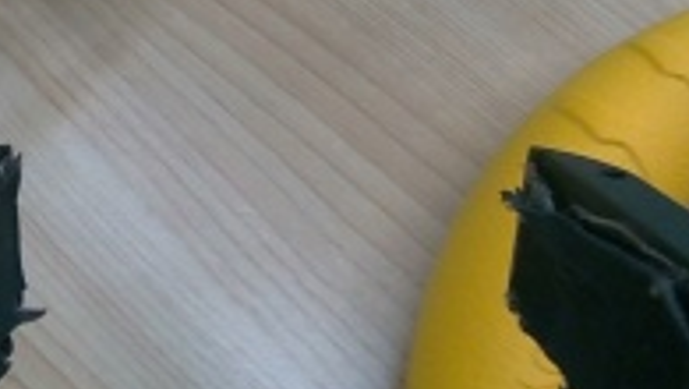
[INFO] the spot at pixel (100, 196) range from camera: 20 centimetres.
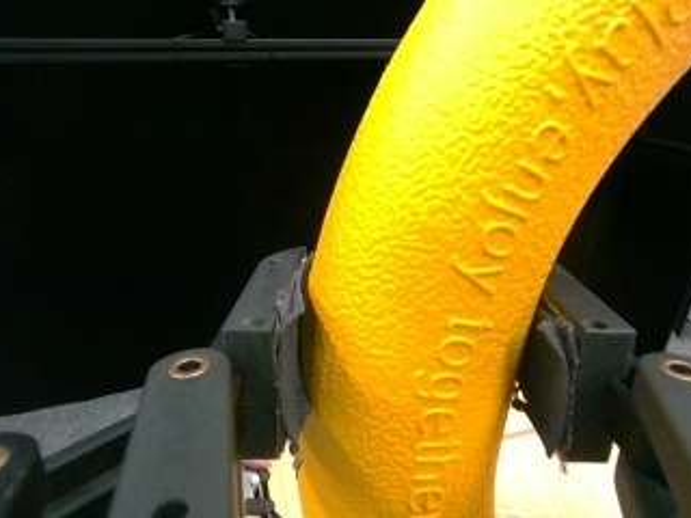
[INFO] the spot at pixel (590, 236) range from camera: 125 centimetres.
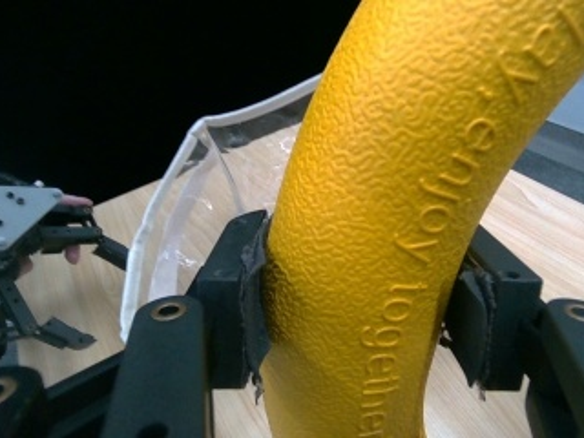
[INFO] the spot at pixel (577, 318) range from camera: 6 centimetres.
